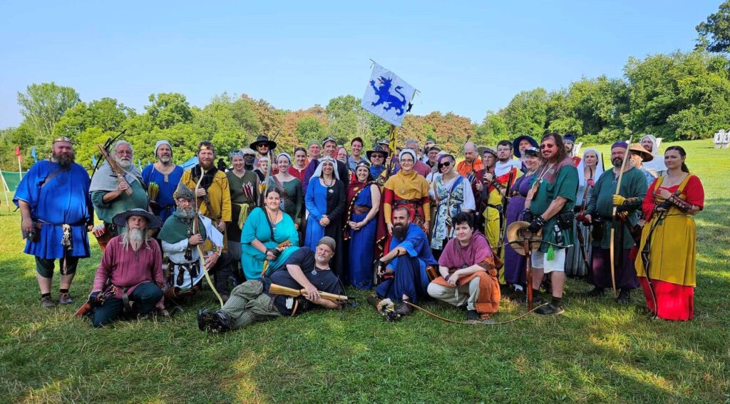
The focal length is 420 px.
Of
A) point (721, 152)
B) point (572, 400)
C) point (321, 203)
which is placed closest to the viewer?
point (572, 400)

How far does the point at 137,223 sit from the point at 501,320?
3616mm

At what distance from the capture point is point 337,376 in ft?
9.84

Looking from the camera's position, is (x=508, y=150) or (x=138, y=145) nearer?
(x=508, y=150)

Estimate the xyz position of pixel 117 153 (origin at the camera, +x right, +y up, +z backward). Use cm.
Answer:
(-273, 54, -468)

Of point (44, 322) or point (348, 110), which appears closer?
point (44, 322)

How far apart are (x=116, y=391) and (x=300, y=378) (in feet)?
3.96

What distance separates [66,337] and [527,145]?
5439mm

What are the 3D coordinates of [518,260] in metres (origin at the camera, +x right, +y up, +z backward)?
(1.78, -0.68, -4.91)

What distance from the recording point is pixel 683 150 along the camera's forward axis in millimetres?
3996

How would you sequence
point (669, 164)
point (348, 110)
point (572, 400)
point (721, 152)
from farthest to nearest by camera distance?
point (348, 110), point (721, 152), point (669, 164), point (572, 400)

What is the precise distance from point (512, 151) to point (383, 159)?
1814 mm

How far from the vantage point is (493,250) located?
17.0 feet

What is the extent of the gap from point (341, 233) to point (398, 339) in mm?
2013

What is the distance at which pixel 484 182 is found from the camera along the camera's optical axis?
529 cm

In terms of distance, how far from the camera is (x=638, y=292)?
16.4ft

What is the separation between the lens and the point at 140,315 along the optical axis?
13.5 feet

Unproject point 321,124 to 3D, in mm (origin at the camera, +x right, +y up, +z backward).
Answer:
(-5353, 9444, -51688)

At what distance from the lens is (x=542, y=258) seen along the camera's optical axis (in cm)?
433

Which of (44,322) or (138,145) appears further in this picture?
(138,145)

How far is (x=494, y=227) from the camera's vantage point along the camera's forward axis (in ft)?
17.1

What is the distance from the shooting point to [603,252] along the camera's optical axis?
4.75 meters

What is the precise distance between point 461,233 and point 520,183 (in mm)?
982
